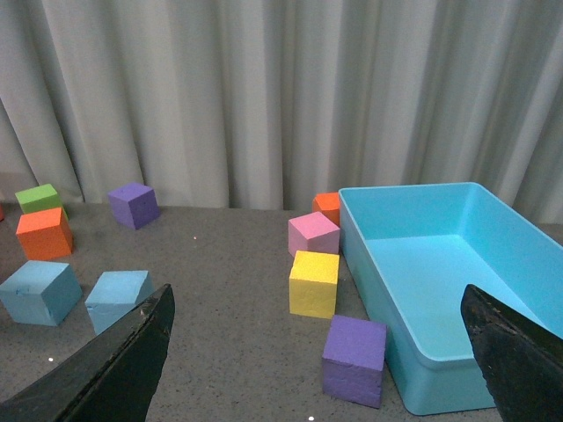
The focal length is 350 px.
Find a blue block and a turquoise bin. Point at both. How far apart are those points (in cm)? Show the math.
Blue block: at (41, 292), depth ≈ 41.9 cm
Turquoise bin: at (419, 242), depth ≈ 60.0 cm
Difference in the image plane ≈ 52.8 cm
Depth difference = 60.0 - 41.9 = 18.1 cm
Total distance = sqrt(difference in the image plane^2 + depth difference^2) = sqrt(52.8^2 + 18.1^2) = 55.8 cm
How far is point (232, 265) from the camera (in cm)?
55.1
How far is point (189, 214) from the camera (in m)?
0.69
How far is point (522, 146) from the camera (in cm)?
61.4
